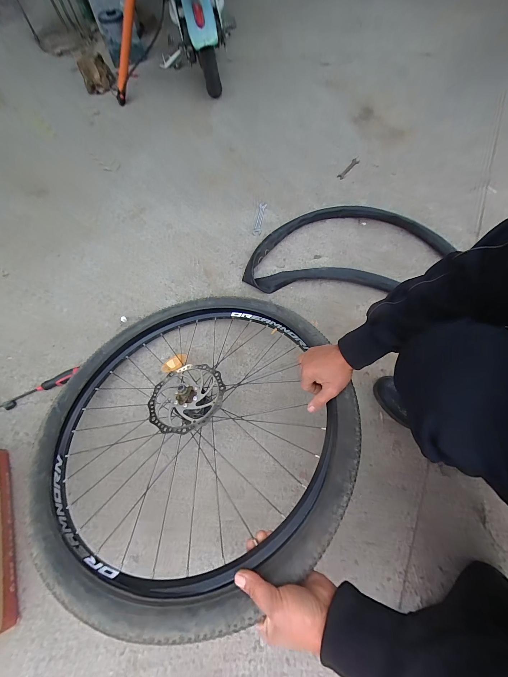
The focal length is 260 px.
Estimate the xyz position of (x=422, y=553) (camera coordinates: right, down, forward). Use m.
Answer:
(0.331, 0.423, 0.518)

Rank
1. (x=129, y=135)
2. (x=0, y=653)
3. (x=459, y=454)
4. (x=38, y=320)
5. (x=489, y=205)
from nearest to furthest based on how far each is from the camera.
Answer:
(x=459, y=454)
(x=0, y=653)
(x=38, y=320)
(x=489, y=205)
(x=129, y=135)

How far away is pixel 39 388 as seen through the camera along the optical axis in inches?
26.64

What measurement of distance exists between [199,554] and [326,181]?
3.779 ft

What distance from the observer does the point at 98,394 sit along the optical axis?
0.674 meters

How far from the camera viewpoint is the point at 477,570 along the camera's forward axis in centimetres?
49.6

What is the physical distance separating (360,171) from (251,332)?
757 mm

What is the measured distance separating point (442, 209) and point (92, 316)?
1159mm

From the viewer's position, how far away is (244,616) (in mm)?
317

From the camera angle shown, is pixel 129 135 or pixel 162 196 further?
pixel 129 135

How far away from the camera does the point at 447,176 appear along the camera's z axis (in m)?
0.955

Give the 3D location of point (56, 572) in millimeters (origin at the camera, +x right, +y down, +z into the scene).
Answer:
(-277, 327, 369)

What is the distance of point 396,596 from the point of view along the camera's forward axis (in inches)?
19.34

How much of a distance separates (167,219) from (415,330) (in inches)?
33.22

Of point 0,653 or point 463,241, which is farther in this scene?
point 463,241

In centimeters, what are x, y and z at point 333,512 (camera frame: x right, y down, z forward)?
(11.1, 24.2, 36.7)

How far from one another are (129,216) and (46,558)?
0.919 m

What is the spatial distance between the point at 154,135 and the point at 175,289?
800 millimetres

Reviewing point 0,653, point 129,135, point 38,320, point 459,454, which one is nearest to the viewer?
point 459,454

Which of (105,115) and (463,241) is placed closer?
(463,241)

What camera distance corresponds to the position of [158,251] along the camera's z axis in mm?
856

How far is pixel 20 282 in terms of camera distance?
0.827 metres

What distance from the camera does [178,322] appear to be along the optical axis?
716mm
